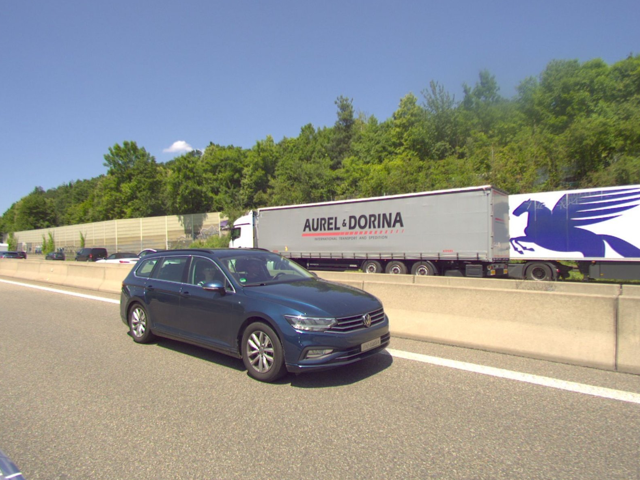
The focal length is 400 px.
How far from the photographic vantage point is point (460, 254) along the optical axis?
17.0 meters

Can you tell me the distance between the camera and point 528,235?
15463 mm

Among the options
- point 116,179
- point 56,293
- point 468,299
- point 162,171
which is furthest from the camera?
point 162,171

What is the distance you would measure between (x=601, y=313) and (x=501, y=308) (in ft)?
3.61

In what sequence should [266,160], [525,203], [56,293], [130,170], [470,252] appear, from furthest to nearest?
[130,170] > [266,160] > [470,252] > [525,203] > [56,293]

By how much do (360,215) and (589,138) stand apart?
20.7 metres

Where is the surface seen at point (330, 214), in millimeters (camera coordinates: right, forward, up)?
(547, 21229, 1285)

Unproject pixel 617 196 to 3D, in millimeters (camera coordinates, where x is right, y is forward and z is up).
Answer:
(11928, 16864, 1711)

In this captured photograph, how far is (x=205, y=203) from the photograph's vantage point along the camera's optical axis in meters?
56.4

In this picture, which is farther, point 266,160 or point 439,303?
point 266,160

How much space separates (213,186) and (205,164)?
4778 mm

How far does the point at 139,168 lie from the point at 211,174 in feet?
34.6

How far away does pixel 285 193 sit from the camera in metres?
47.0

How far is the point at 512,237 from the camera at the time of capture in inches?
621

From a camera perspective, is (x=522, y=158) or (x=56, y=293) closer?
(x=56, y=293)

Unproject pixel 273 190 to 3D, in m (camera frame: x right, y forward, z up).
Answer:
(-5.89, 50.92, 6.13)

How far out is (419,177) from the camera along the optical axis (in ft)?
133

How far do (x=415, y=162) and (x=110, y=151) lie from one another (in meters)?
50.3

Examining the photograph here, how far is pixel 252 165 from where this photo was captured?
5494 centimetres

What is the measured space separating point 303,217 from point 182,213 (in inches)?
1630

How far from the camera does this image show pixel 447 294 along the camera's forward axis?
20.0ft

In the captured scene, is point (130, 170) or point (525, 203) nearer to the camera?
point (525, 203)

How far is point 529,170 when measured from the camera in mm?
34392
